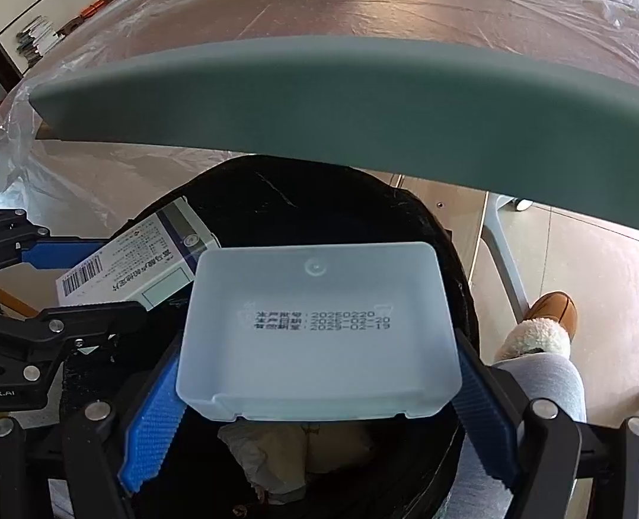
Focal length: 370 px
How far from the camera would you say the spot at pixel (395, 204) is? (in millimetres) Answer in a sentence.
The spot at pixel (395, 204) sits 189 millimetres from the camera.

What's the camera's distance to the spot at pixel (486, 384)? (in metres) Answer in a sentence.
The camera sees the spot at pixel (486, 384) at a depth of 0.08 metres.

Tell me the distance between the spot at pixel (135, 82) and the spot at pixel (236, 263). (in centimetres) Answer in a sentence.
The spot at pixel (135, 82) and the spot at pixel (236, 263) sit about 7 centimetres from each other.

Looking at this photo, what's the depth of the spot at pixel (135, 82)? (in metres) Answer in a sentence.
The distance between the lens and the spot at pixel (135, 82) is 0.10 metres.

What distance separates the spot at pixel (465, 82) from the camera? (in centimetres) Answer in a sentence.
Looking through the camera, the spot at pixel (465, 82) is about 6 centimetres away.

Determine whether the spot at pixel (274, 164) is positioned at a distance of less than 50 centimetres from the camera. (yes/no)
yes

